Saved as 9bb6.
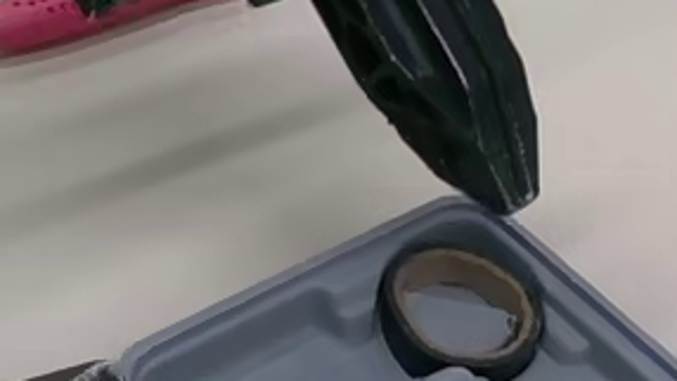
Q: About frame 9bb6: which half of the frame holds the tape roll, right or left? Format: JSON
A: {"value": "right"}
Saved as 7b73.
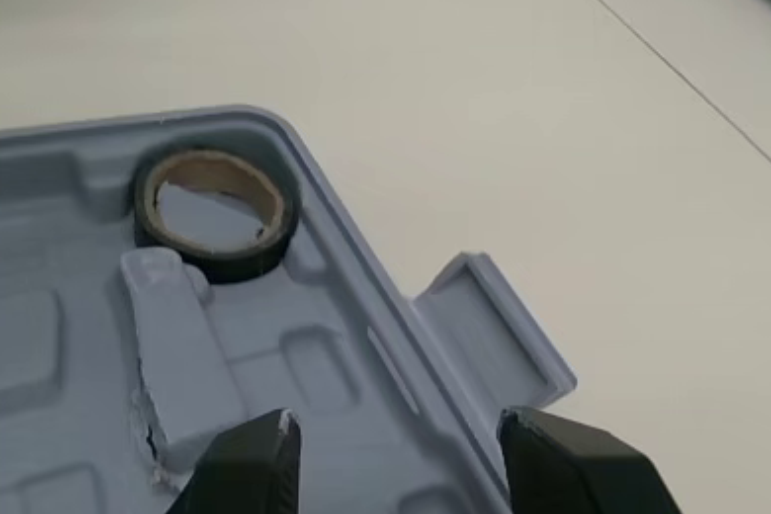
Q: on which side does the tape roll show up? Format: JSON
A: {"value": "left"}
